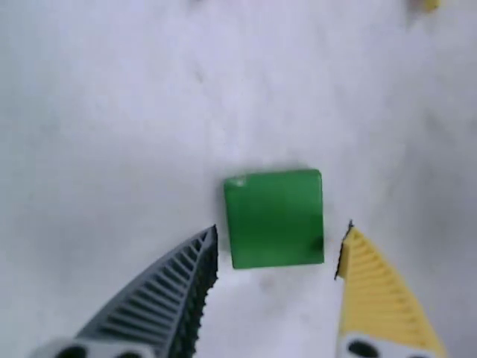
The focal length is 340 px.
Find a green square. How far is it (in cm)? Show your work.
Pixel: (274, 218)
Endpoints: (267, 171), (274, 267)
Size in pixels = sqrt((274 - 267)^2 + (267 - 171)^2) = 96 px
True size: about 3.7 cm
Distance = focal length * true size / size in pixels = 340 * 3.7 / 96 = 13.1 cm
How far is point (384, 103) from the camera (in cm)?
11.9
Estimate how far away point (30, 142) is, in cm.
12.8
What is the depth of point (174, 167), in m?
0.128
